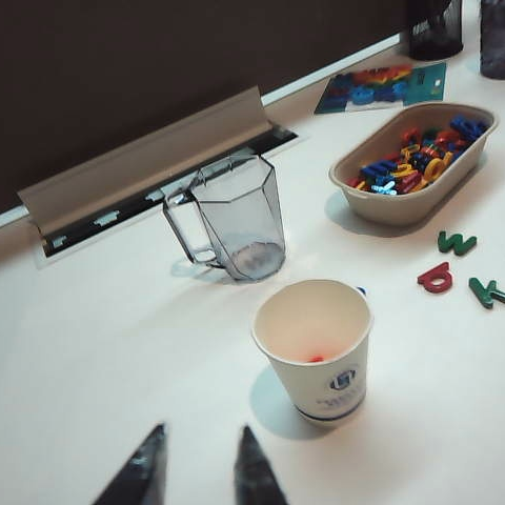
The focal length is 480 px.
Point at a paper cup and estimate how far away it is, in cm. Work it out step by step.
Location: (310, 328)
Edge pixels: (289, 286), (360, 400)
Size in pixels = sqrt((360 - 289)^2 + (400 - 286)^2) = 134 px
Actual size: about 8.8 cm
Distance = focal length * actual size / size in pixels = 480 * 8.8 / 134 = 31.5 cm
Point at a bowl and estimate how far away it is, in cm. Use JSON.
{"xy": [388, 209], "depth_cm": 45.1}
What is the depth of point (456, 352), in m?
0.352
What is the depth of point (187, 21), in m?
0.654
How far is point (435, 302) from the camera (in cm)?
39.2
